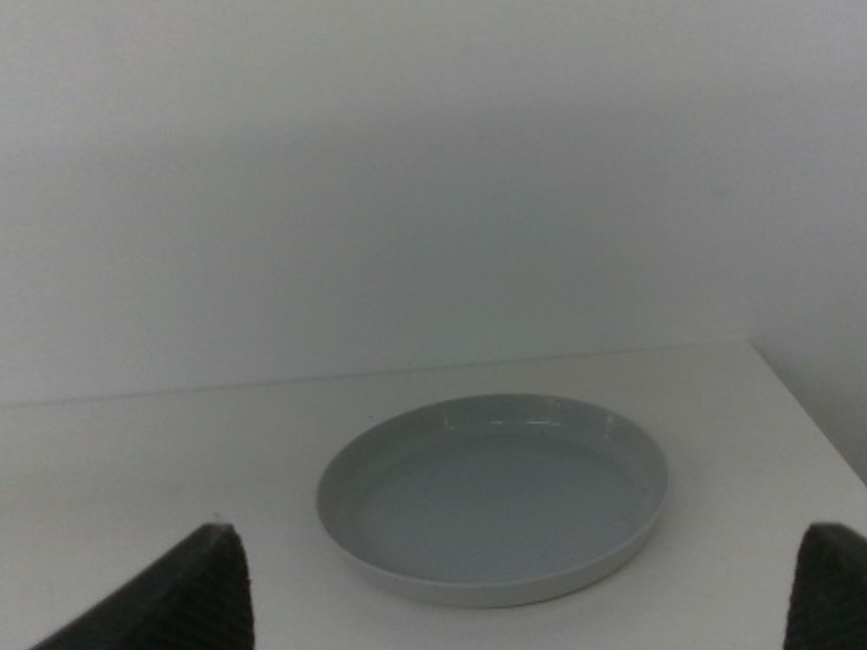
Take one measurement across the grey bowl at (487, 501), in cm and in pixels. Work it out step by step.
Real span ≈ 18.1 cm
Edge pixels: (318, 500), (663, 500)
Apparent span = 663 - 318 = 345 px
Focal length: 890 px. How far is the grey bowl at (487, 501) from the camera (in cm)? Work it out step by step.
Distance from the camera = focal length · real span / apparent span = 890 · 18.1 / 345 = 46.7 cm
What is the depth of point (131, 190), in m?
0.603
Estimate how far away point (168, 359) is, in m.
0.655
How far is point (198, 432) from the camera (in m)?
0.585
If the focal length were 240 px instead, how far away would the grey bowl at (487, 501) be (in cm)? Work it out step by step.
Distance from the camera = focal length · real span / apparent span = 240 · 18.1 / 345 = 12.6 cm
